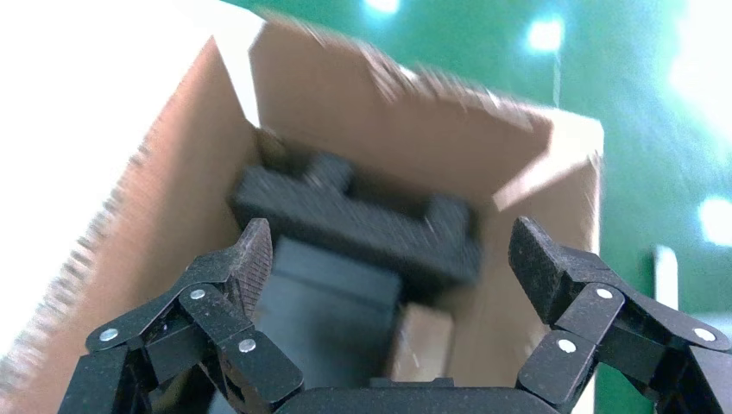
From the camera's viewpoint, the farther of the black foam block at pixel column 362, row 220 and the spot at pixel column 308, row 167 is the spot at pixel column 308, row 167.
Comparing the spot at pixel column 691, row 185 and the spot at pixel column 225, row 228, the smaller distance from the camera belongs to the spot at pixel column 225, row 228.
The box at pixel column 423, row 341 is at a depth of 43.7 cm.
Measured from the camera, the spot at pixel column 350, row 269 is 46.1 cm away.
